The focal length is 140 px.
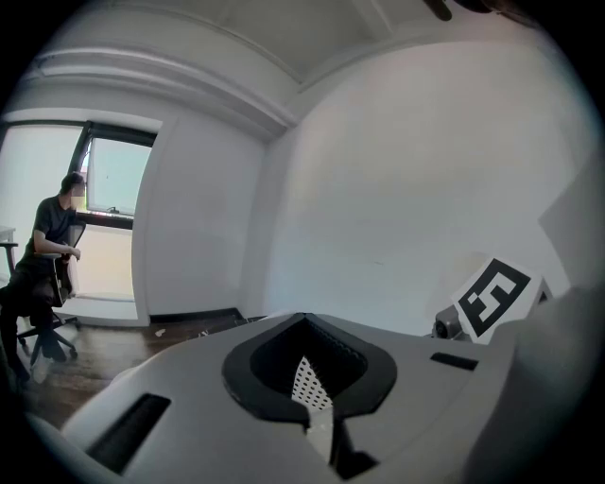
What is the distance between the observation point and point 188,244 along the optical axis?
1.078 metres

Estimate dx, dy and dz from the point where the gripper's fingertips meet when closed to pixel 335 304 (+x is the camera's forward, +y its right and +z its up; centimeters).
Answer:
(55.7, 15.0, -25.6)

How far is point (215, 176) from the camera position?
1.112 m

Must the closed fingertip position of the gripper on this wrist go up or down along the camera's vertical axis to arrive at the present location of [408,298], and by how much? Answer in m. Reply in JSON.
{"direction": "down", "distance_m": 0.156}

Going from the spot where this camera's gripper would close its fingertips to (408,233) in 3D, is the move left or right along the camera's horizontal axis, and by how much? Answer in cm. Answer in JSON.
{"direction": "right", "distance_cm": 39.3}

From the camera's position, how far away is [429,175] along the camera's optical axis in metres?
0.412

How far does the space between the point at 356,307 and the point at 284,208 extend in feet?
2.593

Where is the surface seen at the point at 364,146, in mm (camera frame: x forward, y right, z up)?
(609, 309, 490)

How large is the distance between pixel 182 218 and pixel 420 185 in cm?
159.1

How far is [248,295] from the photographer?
132.3 centimetres

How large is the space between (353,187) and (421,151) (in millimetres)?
345

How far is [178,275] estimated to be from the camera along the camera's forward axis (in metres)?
1.044

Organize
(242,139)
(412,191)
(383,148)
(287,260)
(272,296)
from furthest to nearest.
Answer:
1. (242,139)
2. (272,296)
3. (287,260)
4. (383,148)
5. (412,191)

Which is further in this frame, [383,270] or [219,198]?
[219,198]

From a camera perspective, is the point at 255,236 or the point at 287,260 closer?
the point at 287,260

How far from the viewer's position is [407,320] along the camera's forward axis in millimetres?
435

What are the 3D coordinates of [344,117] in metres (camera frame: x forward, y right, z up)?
(0.694, 0.254, 0.771)

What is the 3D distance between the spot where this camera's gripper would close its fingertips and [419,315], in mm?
562

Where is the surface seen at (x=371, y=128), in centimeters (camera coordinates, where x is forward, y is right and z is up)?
(58.0, 35.1, 59.4)

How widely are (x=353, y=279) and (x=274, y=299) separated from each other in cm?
64.6

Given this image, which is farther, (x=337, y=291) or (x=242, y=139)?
(x=242, y=139)

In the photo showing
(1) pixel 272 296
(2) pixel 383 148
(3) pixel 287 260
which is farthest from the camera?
(1) pixel 272 296

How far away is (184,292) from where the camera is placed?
110.1 centimetres

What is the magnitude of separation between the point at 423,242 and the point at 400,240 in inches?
3.37

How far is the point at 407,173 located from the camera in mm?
472

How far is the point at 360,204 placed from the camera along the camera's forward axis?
0.618 m

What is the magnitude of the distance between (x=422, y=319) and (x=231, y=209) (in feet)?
5.148
